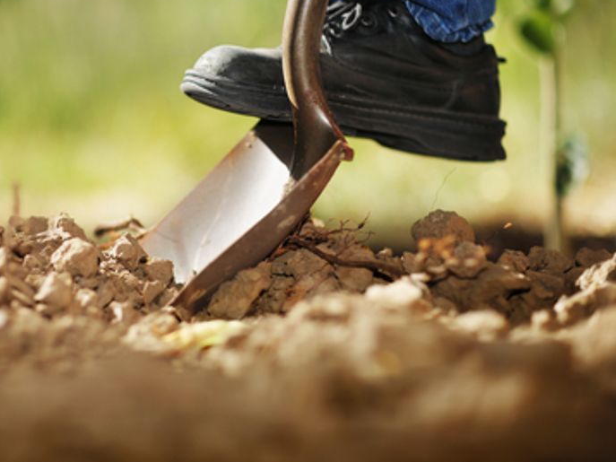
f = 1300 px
Query: What's the depth of the jeans cuff in this frame (centimetres)?
Result: 122 cm
Query: Please tell me the depth of the shovel blade seen at (238, 212) as seen from the camera. Give it in centimetres.
Result: 121 cm
Query: Determine whether the boot sole is positioned at a distance of less than 220 cm from the camera.
Result: Yes
Query: Please compute the straight-line distance between the green leaf seen at (571, 164) and the jeans cuff seen at (443, 28). Give it in centimetres.
Result: 39 cm
Query: From the camera, how far is the green leaf seen at (571, 164) (centimetres)?
Result: 153 cm
Query: Find the distance between the spot at pixel (172, 237) and the camera. Give it in centimetres.
Result: 125 cm
